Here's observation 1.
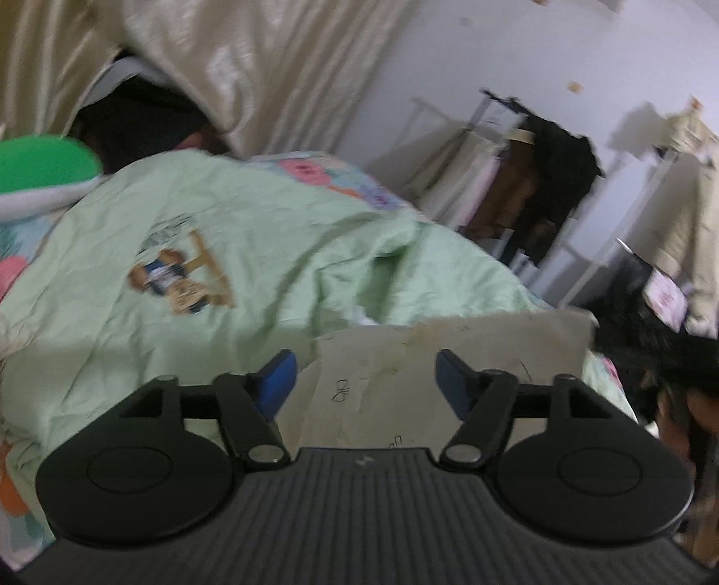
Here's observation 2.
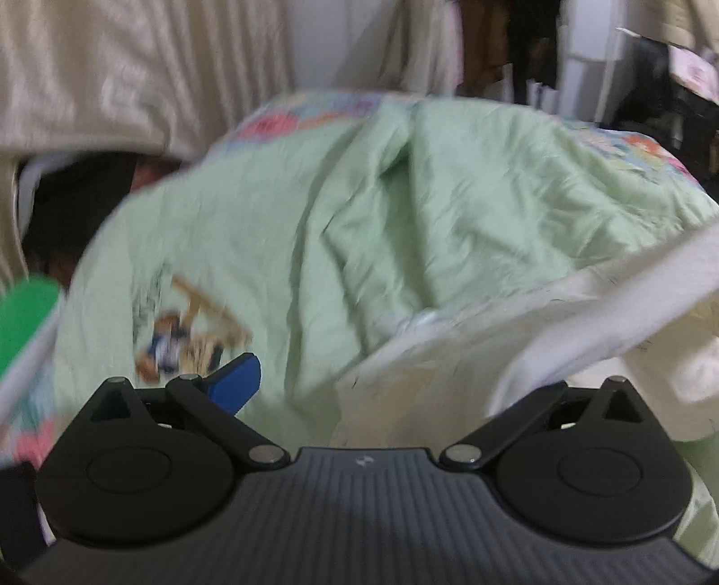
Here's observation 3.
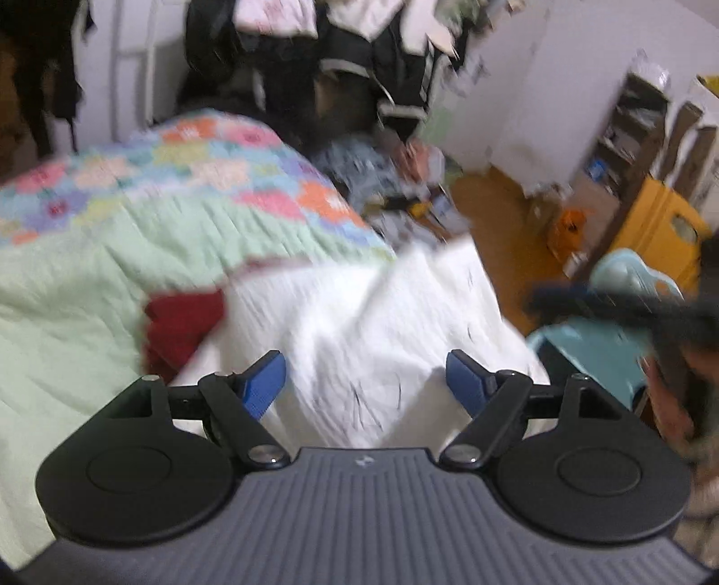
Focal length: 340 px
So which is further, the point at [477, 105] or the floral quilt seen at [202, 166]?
the point at [477, 105]

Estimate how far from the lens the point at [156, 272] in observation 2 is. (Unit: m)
0.386 metres

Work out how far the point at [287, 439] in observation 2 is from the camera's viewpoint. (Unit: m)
0.266 metres

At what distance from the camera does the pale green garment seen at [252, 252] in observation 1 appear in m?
0.487 metres

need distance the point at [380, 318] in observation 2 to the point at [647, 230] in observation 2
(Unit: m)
0.523 metres

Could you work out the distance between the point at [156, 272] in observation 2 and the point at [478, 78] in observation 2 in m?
1.179 metres

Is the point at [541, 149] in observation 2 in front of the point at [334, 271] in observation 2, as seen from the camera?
nope

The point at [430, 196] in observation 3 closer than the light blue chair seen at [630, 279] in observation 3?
nope

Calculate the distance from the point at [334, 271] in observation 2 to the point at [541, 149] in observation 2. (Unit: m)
0.403 metres

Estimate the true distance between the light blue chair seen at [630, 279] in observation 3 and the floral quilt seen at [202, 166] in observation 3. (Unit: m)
0.954 metres

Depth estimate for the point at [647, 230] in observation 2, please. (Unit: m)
0.437 metres

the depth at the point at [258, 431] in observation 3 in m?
0.068 metres

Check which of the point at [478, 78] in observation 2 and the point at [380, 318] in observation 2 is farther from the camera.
the point at [478, 78] in observation 2

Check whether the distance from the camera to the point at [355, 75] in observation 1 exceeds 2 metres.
nope

